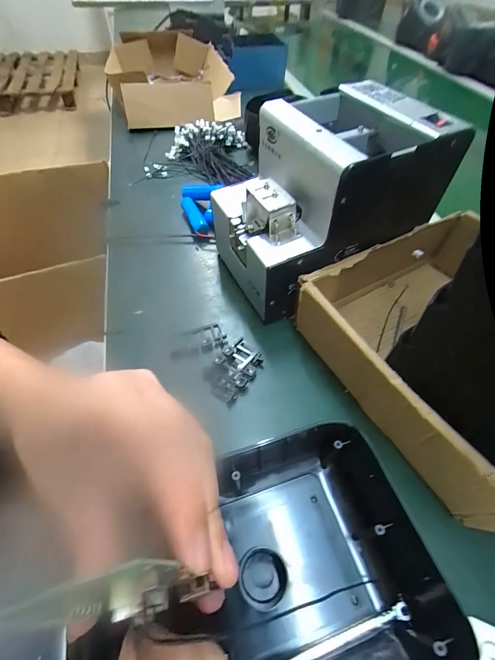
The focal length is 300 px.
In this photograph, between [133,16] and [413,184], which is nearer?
[413,184]

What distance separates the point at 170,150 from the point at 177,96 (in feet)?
0.407

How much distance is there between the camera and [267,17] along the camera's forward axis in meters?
1.823

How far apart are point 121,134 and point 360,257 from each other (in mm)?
528

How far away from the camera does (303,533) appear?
19.9 centimetres

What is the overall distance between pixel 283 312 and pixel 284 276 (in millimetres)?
49

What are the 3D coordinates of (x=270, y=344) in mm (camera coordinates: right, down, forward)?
(22, 14, 292)

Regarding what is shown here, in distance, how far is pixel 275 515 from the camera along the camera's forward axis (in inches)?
8.04

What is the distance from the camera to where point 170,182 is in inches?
18.72

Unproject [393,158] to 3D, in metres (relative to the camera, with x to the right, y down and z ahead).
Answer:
(0.103, -0.121, 0.215)

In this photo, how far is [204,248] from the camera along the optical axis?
1.226 feet

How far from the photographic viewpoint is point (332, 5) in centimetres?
126.3

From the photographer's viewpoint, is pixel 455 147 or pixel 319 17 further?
pixel 319 17

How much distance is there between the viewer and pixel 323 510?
0.208 meters

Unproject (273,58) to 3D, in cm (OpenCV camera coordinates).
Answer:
(5.6, -57.1, 64.0)

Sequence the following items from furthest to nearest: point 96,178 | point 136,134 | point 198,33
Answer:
point 96,178 → point 198,33 → point 136,134

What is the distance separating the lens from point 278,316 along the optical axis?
0.979ft

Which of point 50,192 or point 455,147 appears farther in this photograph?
point 50,192

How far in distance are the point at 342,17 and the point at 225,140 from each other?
117.0cm

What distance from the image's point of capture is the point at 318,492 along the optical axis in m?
0.213

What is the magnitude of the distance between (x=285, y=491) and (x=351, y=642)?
7.9 centimetres

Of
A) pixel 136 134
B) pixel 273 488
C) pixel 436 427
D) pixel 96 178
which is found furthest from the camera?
pixel 96 178

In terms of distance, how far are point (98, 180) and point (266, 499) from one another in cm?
99.4
